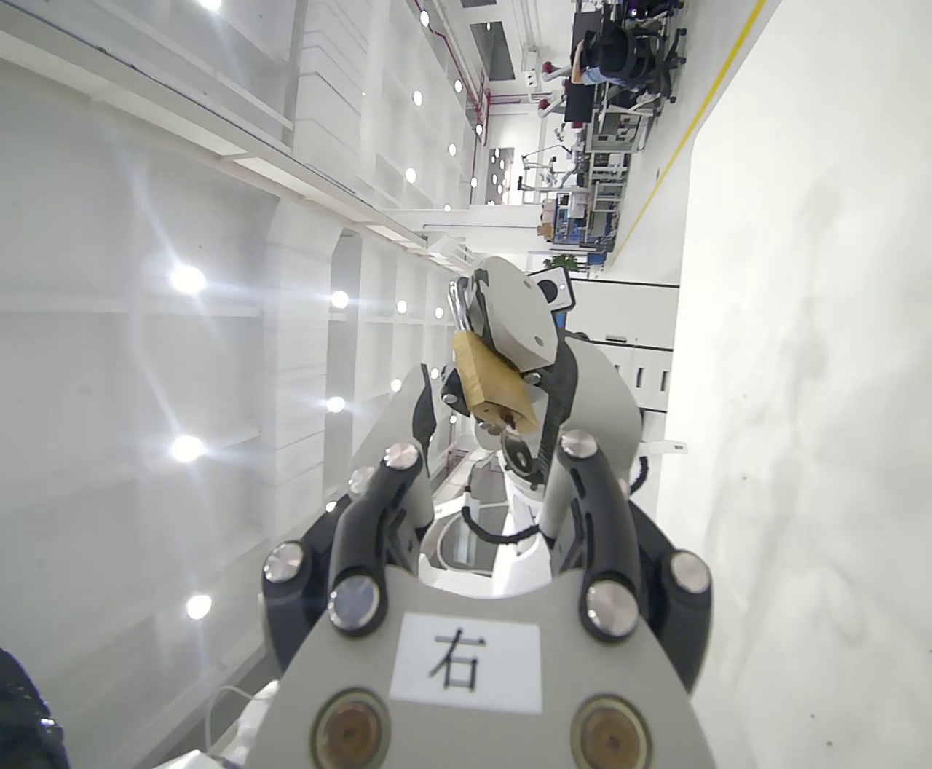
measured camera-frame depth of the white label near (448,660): 57 mm
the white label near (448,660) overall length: 24 mm
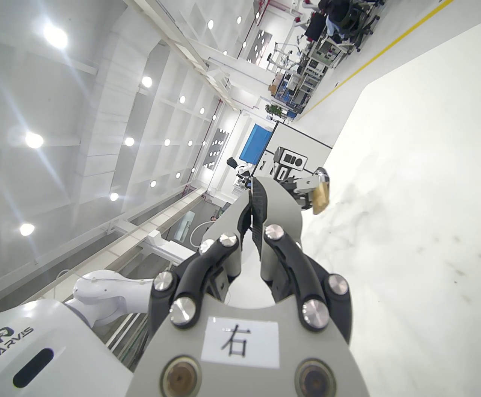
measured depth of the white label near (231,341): 57 mm
